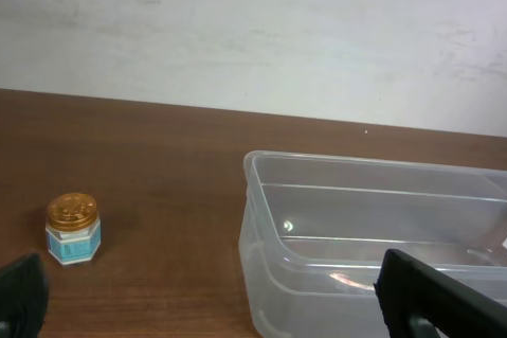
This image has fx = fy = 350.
The estimated length of the jar at [72, 225] is 5.7 centimeters.
Relative to the camera, the jar at [72, 225] sits at a depth of 27.4 centimeters.
The breadth of the jar at [72, 225] is about 4.1 centimeters.
The range from the camera to the container at [338, 209] is 35.2 centimeters.
